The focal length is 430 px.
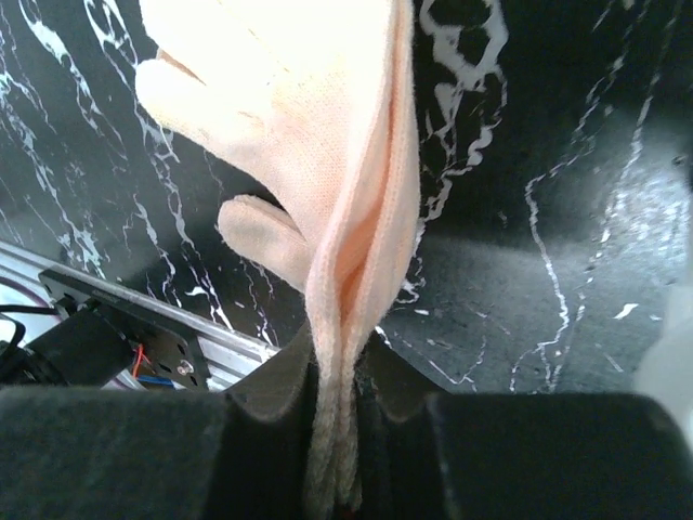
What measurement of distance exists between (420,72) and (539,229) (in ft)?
0.215

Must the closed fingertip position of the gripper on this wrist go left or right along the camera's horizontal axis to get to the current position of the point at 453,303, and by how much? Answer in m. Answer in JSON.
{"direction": "right", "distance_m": 0.047}

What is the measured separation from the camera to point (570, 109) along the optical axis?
121 mm

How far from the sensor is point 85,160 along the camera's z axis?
0.266 meters

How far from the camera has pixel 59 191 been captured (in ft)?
1.002

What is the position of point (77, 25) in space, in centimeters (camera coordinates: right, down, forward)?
(-13.1, -11.6, 20.4)

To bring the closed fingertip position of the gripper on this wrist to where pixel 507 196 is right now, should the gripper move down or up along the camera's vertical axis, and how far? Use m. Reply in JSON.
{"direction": "up", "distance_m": 0.043}

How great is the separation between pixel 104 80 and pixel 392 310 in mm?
187

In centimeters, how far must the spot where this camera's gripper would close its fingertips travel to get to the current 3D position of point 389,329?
6.4

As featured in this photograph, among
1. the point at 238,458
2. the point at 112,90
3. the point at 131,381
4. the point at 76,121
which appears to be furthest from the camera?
the point at 131,381

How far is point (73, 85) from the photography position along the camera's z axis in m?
0.230

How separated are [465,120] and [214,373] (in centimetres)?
27.8

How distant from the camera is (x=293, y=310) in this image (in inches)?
9.40

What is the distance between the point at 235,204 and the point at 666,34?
6.58 inches

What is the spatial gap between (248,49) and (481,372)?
0.164 metres

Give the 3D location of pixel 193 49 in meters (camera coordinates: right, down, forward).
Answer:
(-0.059, -0.083, 0.162)

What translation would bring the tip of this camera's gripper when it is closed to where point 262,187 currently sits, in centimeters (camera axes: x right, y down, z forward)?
(-3.7, -5.5, 4.9)

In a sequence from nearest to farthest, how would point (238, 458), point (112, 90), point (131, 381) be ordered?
1. point (238, 458)
2. point (112, 90)
3. point (131, 381)

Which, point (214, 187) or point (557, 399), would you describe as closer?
point (557, 399)

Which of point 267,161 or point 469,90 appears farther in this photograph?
point 267,161

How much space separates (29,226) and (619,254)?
1.432ft

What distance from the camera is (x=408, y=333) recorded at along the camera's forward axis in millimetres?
203

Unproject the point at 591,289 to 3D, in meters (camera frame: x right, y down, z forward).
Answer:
(0.085, 0.009, 0.146)

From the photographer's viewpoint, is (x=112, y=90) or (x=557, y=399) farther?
(x=112, y=90)

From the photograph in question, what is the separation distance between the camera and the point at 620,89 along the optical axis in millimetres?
112

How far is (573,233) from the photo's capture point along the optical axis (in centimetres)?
13.9

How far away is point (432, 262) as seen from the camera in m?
0.174
